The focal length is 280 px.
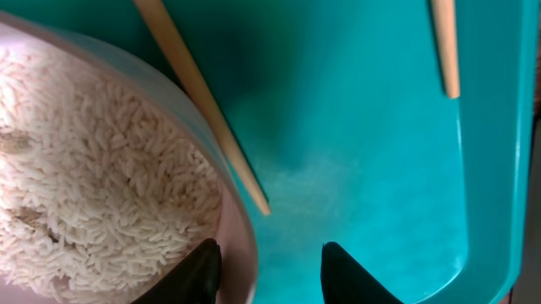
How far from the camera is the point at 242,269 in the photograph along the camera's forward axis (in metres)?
0.088

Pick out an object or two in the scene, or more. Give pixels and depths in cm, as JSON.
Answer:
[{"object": "teal tray", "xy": [367, 127], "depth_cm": 11.0}, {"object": "rice bowl", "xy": [239, 231], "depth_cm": 9.1}]

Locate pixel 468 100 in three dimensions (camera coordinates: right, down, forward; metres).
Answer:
(0.076, -0.020, 0.106)

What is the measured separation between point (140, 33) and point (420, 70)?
0.096 m

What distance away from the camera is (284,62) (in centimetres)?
9.6

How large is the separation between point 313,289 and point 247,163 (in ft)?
0.295

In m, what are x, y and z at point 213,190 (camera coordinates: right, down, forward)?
(-0.020, 0.014, 0.101)

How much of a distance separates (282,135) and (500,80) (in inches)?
3.07

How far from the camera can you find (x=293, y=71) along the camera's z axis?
9.7 cm

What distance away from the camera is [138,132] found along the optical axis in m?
0.093

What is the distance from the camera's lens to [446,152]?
11.9 centimetres

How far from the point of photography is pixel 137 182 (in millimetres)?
96

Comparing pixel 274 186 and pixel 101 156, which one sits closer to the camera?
pixel 101 156

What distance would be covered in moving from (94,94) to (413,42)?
107mm

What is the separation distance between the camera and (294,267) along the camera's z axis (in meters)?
0.145

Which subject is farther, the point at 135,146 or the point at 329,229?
the point at 329,229

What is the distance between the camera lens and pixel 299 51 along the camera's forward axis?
9.5 centimetres
